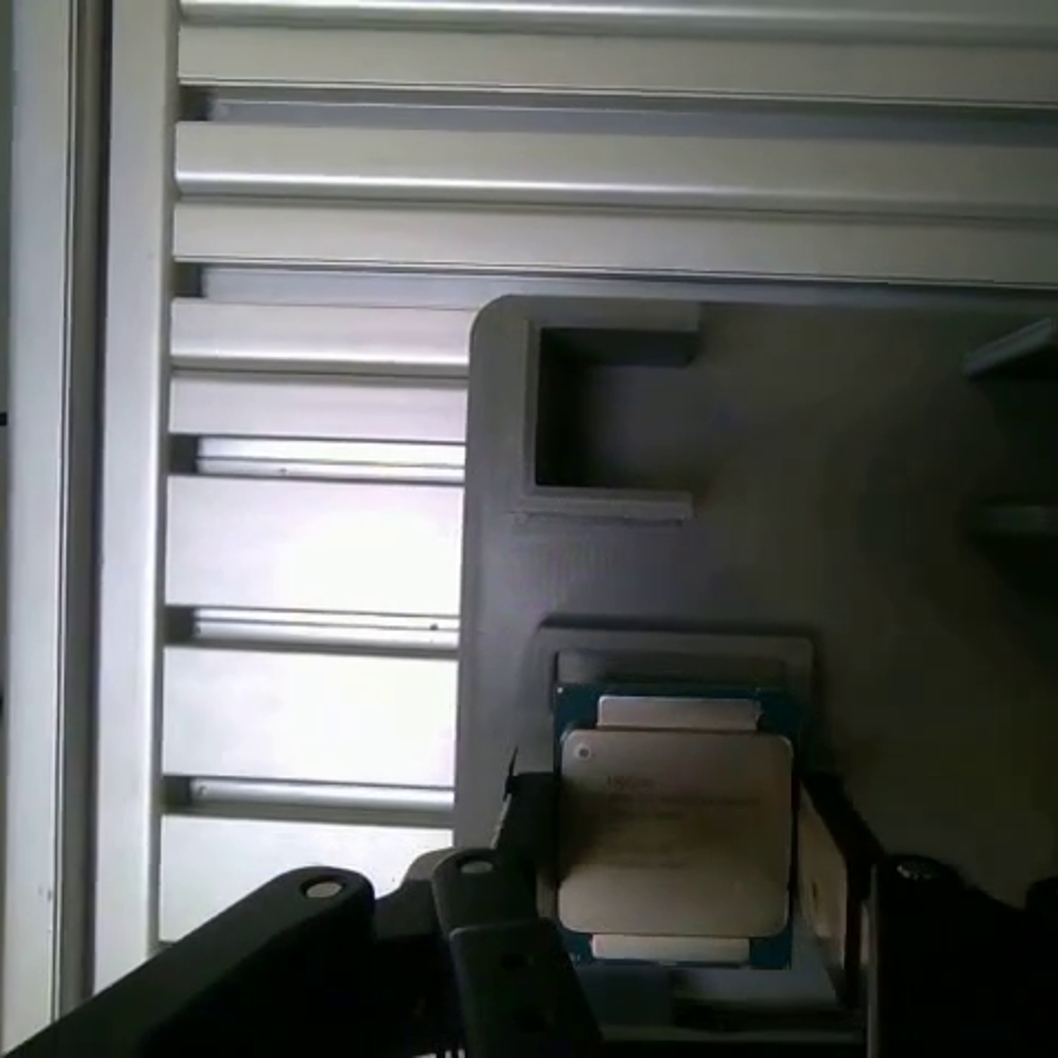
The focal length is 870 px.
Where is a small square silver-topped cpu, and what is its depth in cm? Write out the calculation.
Pixel: (677, 816)
Edge pixels: (673, 935), (677, 730)
Size in the image = sqrt((677 - 673)**2 + (935 - 730)**2) = 205 px
Physical size ~ 3.7 cm
Depth = focal length * physical size / size in the image = 870 * 3.7 / 205 = 15.7 cm
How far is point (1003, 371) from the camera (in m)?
0.177
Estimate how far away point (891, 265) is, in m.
0.193
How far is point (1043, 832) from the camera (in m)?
0.191
